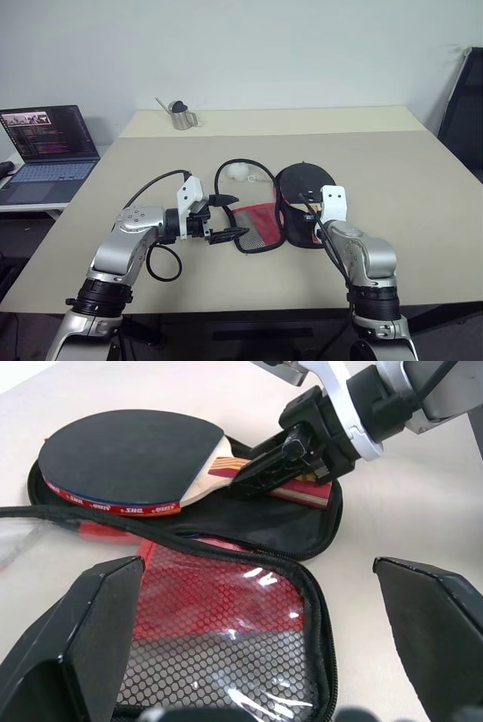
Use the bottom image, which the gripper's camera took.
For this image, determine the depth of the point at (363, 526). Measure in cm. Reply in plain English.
The point at (363, 526) sits 28.0cm from the camera.

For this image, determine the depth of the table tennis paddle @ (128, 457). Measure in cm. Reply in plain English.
The table tennis paddle @ (128, 457) sits 28.6cm from the camera.

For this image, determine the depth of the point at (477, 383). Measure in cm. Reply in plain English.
The point at (477, 383) sits 19.1cm from the camera.

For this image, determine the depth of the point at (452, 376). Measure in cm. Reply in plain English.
The point at (452, 376) sits 19.3cm from the camera.

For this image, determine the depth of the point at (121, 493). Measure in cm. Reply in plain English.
The point at (121, 493) sits 25.3cm from the camera.

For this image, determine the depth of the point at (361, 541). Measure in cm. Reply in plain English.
The point at (361, 541) sits 26.8cm from the camera.

